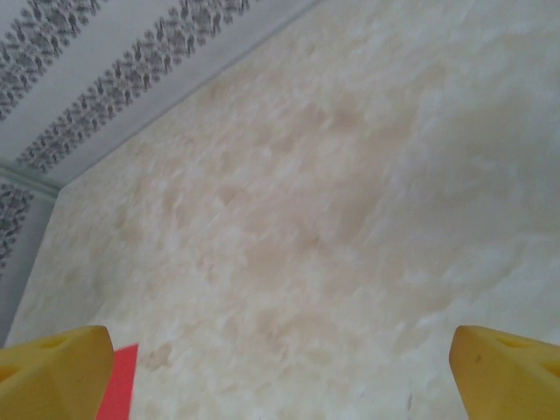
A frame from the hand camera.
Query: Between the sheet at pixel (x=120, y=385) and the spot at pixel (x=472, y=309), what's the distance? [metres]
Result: 0.388
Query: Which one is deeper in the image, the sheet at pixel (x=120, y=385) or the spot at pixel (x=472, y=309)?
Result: sheet at pixel (x=120, y=385)
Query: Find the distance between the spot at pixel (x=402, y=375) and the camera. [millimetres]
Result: 225
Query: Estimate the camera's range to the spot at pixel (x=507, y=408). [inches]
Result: 2.9
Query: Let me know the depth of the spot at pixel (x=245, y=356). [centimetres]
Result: 30.9
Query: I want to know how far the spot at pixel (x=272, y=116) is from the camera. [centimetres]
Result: 42.5
